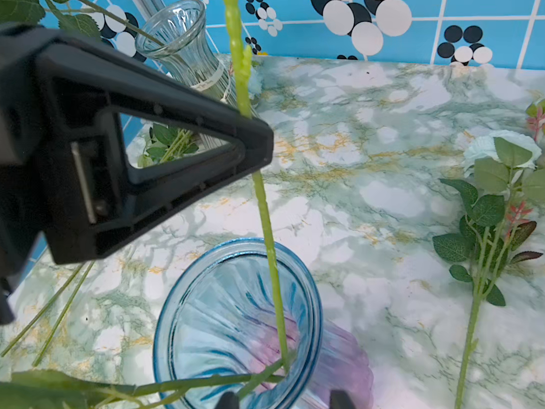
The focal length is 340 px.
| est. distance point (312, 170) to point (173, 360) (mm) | 361 |
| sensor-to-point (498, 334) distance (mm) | 325 |
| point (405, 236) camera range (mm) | 409 |
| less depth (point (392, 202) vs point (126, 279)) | point (392, 202) |
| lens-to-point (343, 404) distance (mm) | 85 |
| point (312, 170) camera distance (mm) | 507 |
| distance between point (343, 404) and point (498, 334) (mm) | 324 |
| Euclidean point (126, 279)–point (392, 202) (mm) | 398 |
